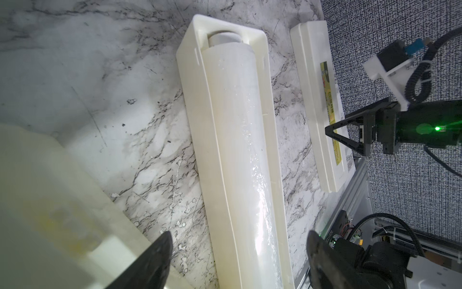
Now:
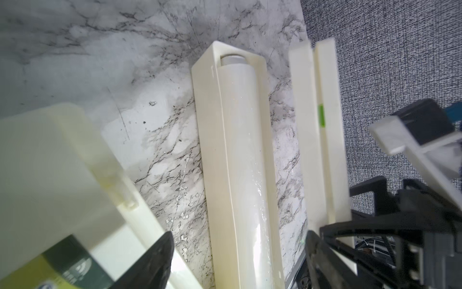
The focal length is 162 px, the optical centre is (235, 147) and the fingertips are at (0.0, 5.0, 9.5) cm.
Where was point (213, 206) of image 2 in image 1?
[212, 211]
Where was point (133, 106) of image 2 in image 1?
[108, 107]
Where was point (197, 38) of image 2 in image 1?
[182, 14]
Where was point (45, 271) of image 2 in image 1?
out of view
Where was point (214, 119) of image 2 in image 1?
[204, 116]
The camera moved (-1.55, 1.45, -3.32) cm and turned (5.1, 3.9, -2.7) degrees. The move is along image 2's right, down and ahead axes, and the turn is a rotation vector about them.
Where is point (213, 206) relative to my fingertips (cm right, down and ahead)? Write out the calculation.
In image 1: (212, 211)
Lens distortion: small
Without the rotation = (212, 211) rotated by (-5.1, -3.9, 2.7) degrees = (196, 228)
Disparity in y = 228 - 206 = 22 px
Pixels from centre = 228 - 147 = 81 px
Depth = (focal length * move down - pixels from centre * move ahead) / disparity = (162 * 1.45 - 81 * (-3.32)) / 22 = (234.9 - (-268.92)) / 22 = 503.82 / 22 = 22.9 cm
Right of the camera: about -3.2 cm
Down from the camera: about 7.8 cm
Offset = (right, down, depth) - fingertips = (-3.2, 7.8, 22.9) - (0.0, 5.0, 9.5) = (-3.2, 2.8, 13.4) cm
Between the fingers? no
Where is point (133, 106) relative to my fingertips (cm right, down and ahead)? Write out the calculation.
In image 1: (108, 107)
Lens distortion: small
Without the rotation = (108, 107) rotated by (-5.1, -3.9, 2.7) degrees = (94, 114)
Disparity in x = 94 - 133 = -39 px
Pixels from centre = 94 - 235 = -141 px
Depth = (focal length * move right - pixels from centre * move ahead) / disparity = (162 * (-1.55) - (-141) * (-3.32)) / (-39) = (-251.1 - 468.12) / (-39) = -719.22 / (-39) = 18.4 cm
Right of the camera: about -11.6 cm
Down from the camera: about -4.4 cm
Offset = (right, down, depth) - fingertips = (-11.6, -4.4, 18.4) - (0.0, 5.0, 9.5) = (-11.6, -9.4, 8.9) cm
Between the fingers? no
